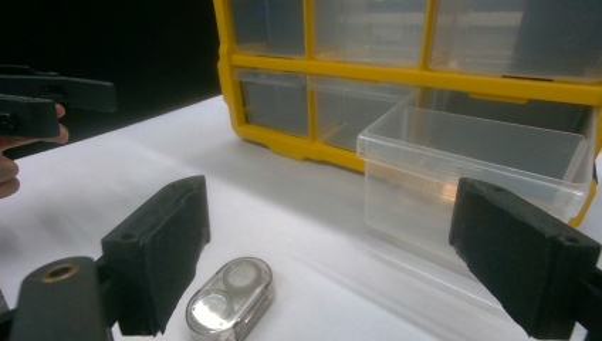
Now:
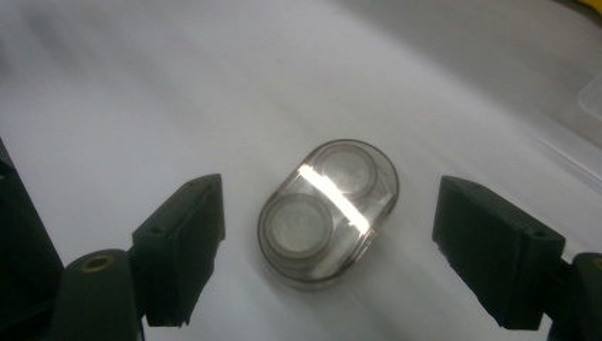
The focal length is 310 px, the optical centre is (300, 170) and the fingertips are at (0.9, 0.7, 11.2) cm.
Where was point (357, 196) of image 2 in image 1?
[247, 286]
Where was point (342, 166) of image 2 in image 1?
[240, 273]
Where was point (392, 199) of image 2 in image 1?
[268, 285]
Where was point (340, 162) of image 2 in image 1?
[239, 271]
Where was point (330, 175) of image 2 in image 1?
[232, 278]
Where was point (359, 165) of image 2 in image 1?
[250, 270]
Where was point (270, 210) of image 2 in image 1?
[194, 301]
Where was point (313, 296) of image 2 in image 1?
out of view
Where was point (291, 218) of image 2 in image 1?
[207, 303]
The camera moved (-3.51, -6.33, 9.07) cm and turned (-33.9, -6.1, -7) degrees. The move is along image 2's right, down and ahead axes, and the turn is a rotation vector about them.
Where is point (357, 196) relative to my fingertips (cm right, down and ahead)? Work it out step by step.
Match in image 1: (247, 286)
Lens distortion: small
Without the rotation = (247, 286) rotated by (33.9, 6.1, 7) degrees = (281, 91)
Shift in y = 91 - 196 = -105 px
Pixels from centre = 91 - 170 = -79 px
Depth = (focal length * move down - pixels from centre * move ahead) / shift = (310 * (-6.33) - (-79) * 9.07) / (-105) = (-1962.3 - (-716.53)) / (-105) = -1245.77 / (-105) = 11.9 cm
Right of the camera = (x - centre x) * depth / focal length = (357 - 300) * 11.9 / 310 = 2.2 cm
Down from the camera = (y - centre y) * depth / focal length = (196 - 170) * 11.9 / 310 = 1.0 cm
Offset = (right, down, depth) - fingertips = (2.2, 1.0, 11.9) - (0.9, 0.7, 11.2) = (1.3, 0.3, 0.7) cm
If I closed now, would that point be between the fingertips? yes
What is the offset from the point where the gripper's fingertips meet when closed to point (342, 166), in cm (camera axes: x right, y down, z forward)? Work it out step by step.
Match in image 1: (240, 273)
Lens distortion: small
Without the rotation = (240, 273) rotated by (33.9, 6.1, 7) degrees = (275, 78)
Shift in y = 78 - 166 = -88 px
Pixels from centre = 78 - 170 = -92 px
Depth = (focal length * move down - pixels from centre * move ahead) / shift = (310 * (-6.33) - (-92) * 9.07) / (-88) = (-1962.3 - (-834.44)) / (-88) = -1127.86 / (-88) = 12.8 cm
Right of the camera = (x - centre x) * depth / focal length = (342 - 300) * 12.8 / 310 = 1.7 cm
Down from the camera = (y - centre y) * depth / focal length = (166 - 170) * 12.8 / 310 = -0.2 cm
Offset = (right, down, depth) - fingertips = (1.7, -0.2, 12.8) - (0.9, 0.7, 11.2) = (0.8, -0.9, 1.6) cm
If I closed now, would that point be between the fingertips? no
